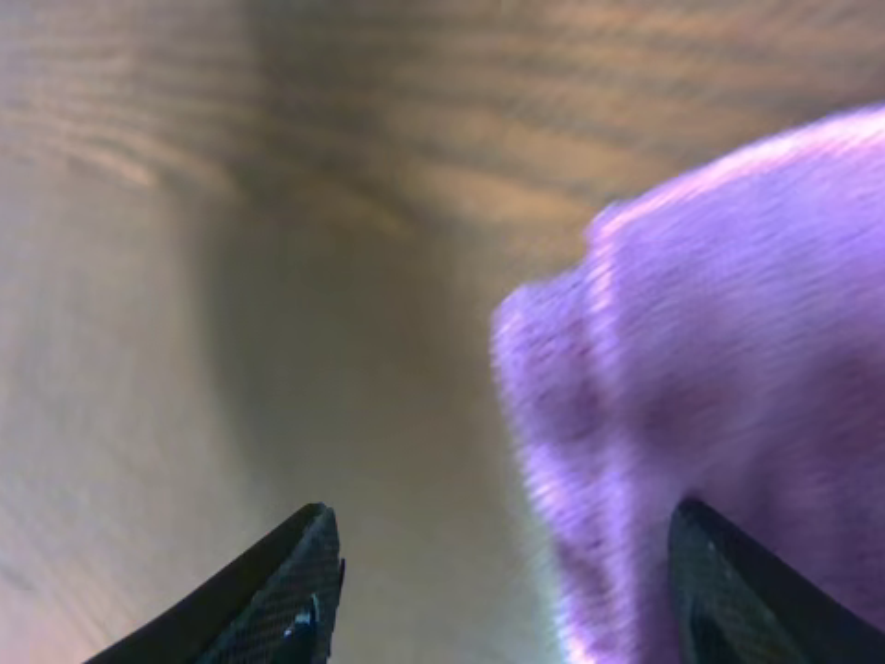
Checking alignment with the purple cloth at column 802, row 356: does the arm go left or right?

Right.

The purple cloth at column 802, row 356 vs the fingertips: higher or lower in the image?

Higher.

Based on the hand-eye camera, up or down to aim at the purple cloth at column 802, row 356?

Up.

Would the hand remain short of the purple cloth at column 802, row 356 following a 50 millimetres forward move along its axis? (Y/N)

N.

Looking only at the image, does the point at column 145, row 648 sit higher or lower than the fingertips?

Lower.

